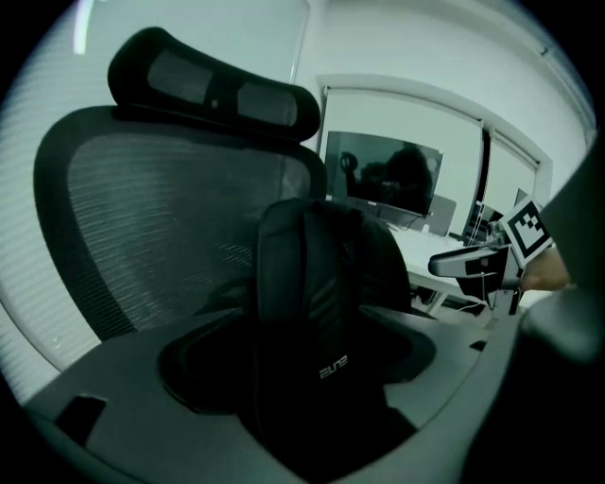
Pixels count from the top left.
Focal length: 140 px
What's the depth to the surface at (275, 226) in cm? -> Around 20.2 centimeters.
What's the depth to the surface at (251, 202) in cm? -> Around 26.2 centimeters.
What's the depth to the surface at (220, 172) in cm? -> Around 20.2 centimeters.
